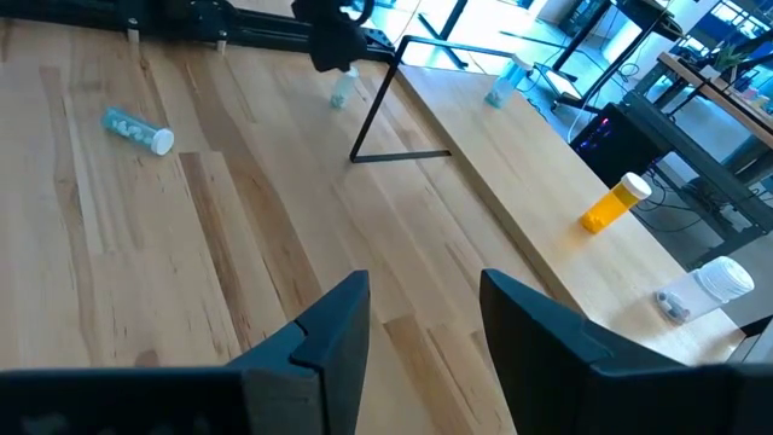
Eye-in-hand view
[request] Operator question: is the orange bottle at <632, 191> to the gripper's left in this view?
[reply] Nope.
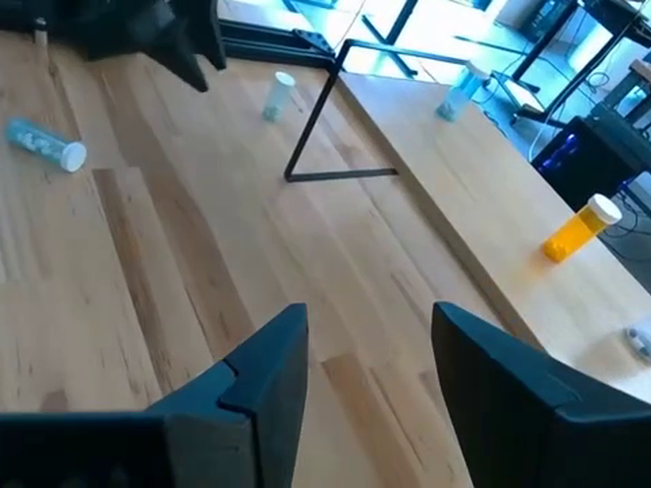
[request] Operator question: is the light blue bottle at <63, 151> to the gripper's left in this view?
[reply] Yep.
